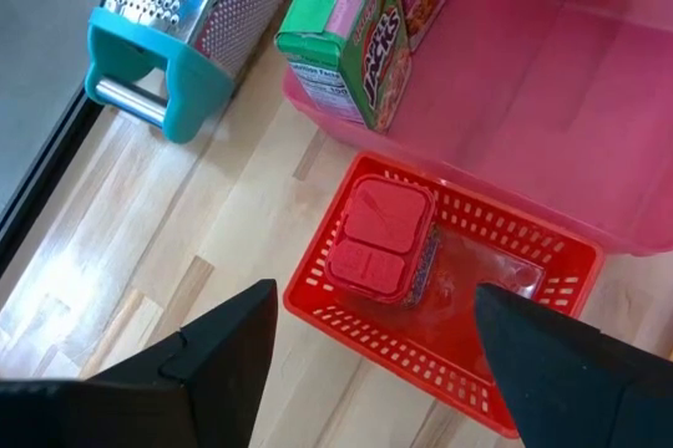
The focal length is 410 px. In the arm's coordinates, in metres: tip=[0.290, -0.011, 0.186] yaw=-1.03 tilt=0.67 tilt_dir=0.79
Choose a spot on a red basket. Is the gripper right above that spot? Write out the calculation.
Red basket: at (561, 254)
Going straight down, the gripper lands at: (407, 330)
Gap right in the picture ~ 0.092 m
Gap up in the picture ~ 0.039 m
Picture right, in the arm's axes = (cos(yaw), sin(yaw)) = (cos(-1.03), sin(-1.03)) = (0.515, -0.857)
Picture up, in the arm's axes = (-sin(yaw), cos(yaw)) = (0.857, 0.515)
Move = gap right * picture right + gap up * picture up = 0.092 * (0.515, -0.857) + 0.039 * (0.857, 0.515) = (0.081, -0.059) m
Target = tip + move = (0.290, -0.011) + (0.081, -0.059) = (0.371, -0.070) m
Distance to move = sqrt(0.081**2 + (-0.059)**2) = 0.100 m
Lined up (within 0.02 m)? 0.100 >= 0.02, so no
